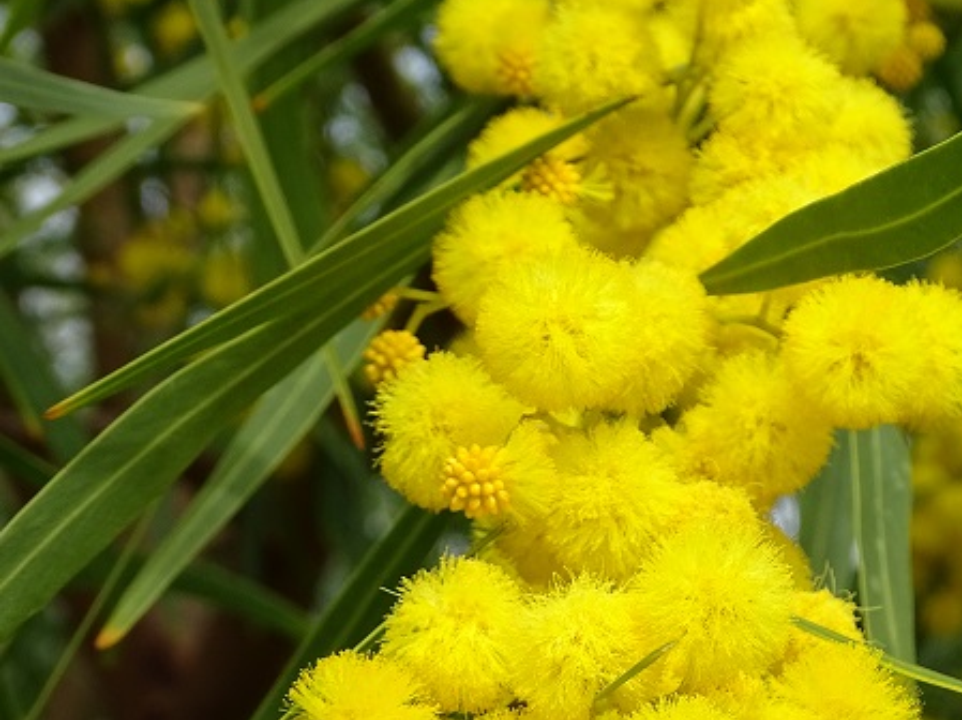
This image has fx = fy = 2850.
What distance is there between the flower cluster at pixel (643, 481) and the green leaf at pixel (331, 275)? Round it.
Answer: around 0.03 metres
